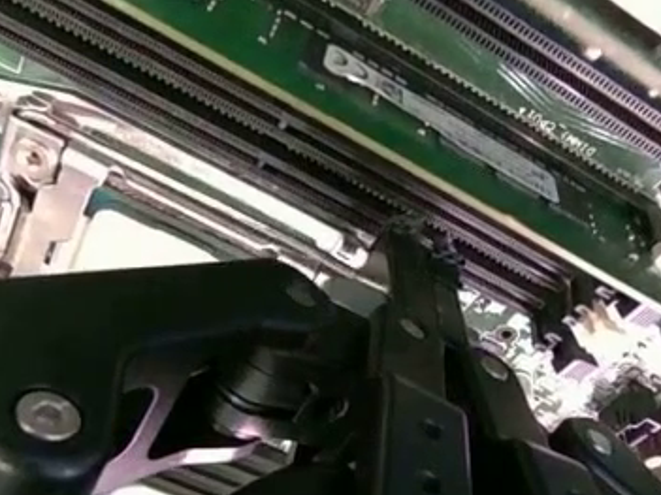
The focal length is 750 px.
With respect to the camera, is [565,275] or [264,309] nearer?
[264,309]

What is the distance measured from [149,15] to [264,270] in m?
0.04

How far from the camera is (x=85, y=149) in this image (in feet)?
0.51

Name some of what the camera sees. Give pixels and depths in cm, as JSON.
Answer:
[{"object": "cover", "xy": [53, 196], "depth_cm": 16.1}]

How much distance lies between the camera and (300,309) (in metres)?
0.11

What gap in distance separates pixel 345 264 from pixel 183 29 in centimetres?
7.3

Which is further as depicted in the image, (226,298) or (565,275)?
(565,275)

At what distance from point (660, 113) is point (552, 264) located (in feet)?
0.13

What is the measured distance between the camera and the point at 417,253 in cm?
14.8

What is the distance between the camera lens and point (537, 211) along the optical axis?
12.7 centimetres

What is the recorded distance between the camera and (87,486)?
2.80 inches

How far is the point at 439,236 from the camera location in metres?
0.16

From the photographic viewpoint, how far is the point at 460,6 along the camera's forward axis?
12.4 cm

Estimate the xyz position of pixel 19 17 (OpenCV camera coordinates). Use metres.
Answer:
(-0.056, -0.042, 0.141)

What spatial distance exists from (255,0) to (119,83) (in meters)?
0.04

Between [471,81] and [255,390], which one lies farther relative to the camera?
[471,81]

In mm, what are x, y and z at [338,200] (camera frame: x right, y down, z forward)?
(2, -9, 157)

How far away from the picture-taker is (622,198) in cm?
14.7
